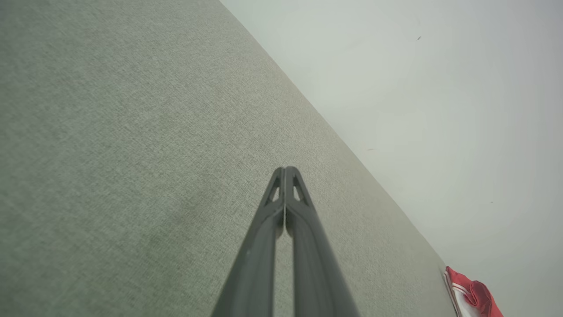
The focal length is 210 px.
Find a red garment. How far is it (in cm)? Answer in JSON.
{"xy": [477, 296], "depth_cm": 44.8}
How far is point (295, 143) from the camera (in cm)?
28.2
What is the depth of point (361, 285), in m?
0.237
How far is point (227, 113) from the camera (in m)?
0.217
